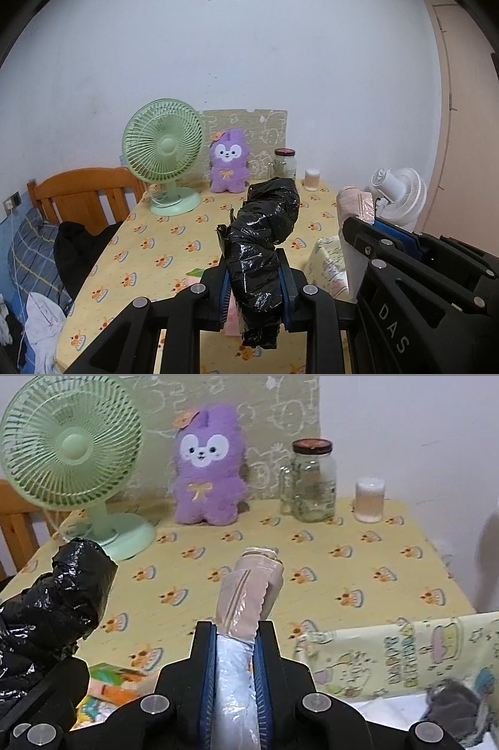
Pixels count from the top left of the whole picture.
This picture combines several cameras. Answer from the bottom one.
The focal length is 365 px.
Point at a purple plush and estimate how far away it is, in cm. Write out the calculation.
Location: (209, 469)
Endpoints: (209, 407), (209, 524)
Apparent span = 524 − 407 = 117 px
Real span ≈ 22.4 cm
Depth = focal length × real span / apparent span = 365 × 22.4 / 117 = 69.9 cm
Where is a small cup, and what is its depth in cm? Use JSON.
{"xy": [371, 499], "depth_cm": 61.9}
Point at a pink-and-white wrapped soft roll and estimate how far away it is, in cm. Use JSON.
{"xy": [244, 608], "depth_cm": 11.7}
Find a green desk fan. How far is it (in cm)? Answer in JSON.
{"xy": [73, 448], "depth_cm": 44.6}
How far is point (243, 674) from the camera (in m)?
0.105
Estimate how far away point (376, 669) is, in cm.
27.3
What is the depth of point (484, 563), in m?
0.799
